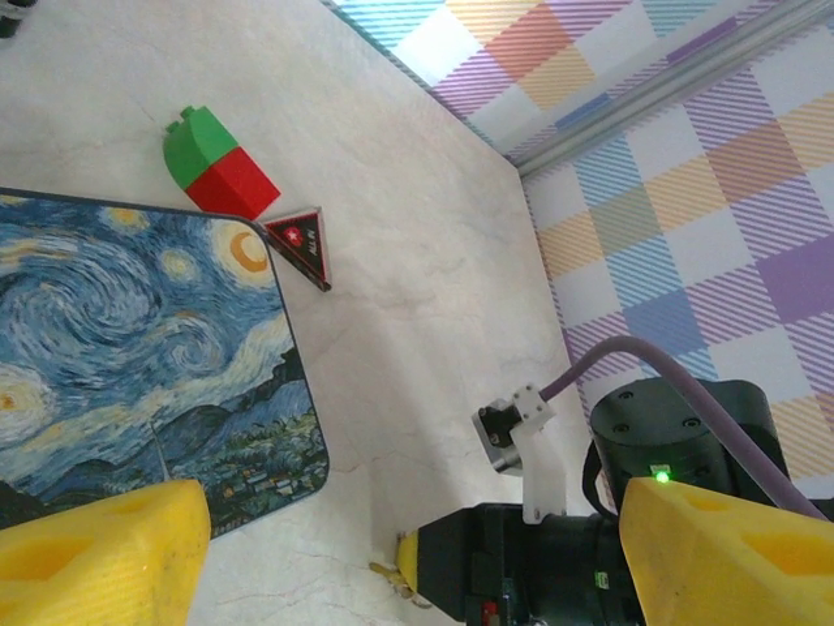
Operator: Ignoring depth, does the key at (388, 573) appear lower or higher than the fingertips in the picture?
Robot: lower
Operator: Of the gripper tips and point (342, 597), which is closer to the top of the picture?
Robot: the gripper tips
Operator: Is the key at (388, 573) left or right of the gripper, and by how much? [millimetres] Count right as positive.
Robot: -14
